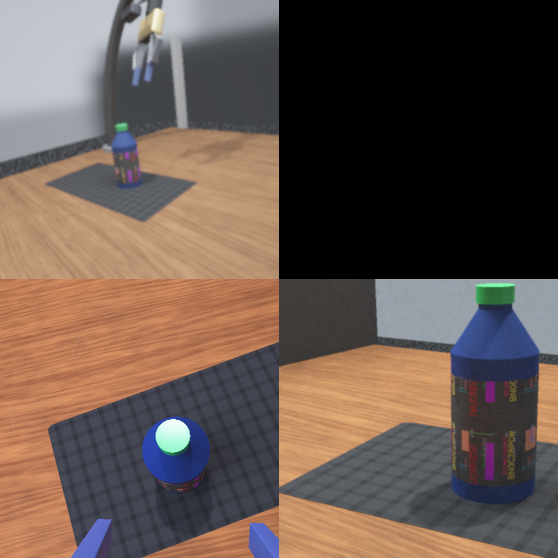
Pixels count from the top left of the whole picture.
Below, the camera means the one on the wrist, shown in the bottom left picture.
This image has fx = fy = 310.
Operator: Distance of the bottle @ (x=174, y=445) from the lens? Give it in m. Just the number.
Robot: 0.269
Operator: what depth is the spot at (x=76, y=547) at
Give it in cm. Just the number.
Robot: 41.8
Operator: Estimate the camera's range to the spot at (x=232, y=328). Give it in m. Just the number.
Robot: 0.484
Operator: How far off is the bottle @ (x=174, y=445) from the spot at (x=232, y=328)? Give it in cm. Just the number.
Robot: 29.4
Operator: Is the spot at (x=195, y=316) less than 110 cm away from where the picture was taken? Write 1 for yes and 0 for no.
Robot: 1
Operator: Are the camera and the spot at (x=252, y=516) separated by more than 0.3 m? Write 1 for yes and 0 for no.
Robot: 1
